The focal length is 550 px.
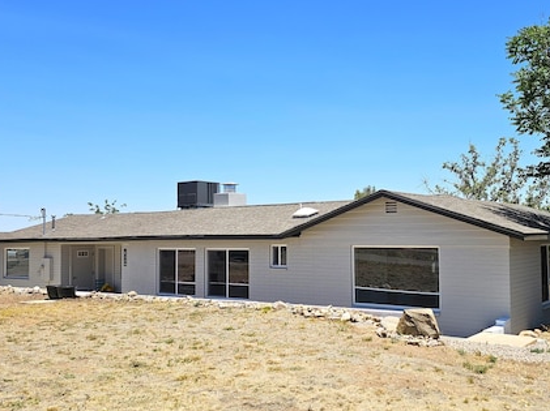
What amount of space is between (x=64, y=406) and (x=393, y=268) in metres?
11.1

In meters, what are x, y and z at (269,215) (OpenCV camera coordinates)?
(-0.19, 0.43, 22.65)

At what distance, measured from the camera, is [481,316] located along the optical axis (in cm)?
1486

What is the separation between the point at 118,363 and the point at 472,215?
9754mm

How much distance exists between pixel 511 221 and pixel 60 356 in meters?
12.4

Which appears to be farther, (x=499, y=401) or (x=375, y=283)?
(x=375, y=283)

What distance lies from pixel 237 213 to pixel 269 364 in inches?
559

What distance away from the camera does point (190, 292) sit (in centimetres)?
2283

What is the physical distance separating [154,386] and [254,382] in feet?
5.36

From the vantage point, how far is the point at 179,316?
17.5m

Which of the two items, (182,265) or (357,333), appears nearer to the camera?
(357,333)

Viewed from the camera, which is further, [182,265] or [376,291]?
[182,265]

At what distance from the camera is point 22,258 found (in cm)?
2955

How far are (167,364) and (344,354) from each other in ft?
11.7

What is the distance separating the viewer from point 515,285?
14698 millimetres

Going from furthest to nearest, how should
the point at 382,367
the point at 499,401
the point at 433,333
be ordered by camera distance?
the point at 433,333 > the point at 382,367 > the point at 499,401

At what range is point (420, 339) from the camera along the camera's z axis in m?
12.7

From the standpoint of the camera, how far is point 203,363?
1092 centimetres

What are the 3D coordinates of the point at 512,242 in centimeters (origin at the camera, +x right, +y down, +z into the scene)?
(655, 101, 1462)

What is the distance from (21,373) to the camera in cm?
1037

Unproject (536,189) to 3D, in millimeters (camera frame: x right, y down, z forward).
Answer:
(21980, -1312, 44502)

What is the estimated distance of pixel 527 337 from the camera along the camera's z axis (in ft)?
42.1

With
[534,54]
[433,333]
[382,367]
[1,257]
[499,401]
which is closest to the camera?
[499,401]
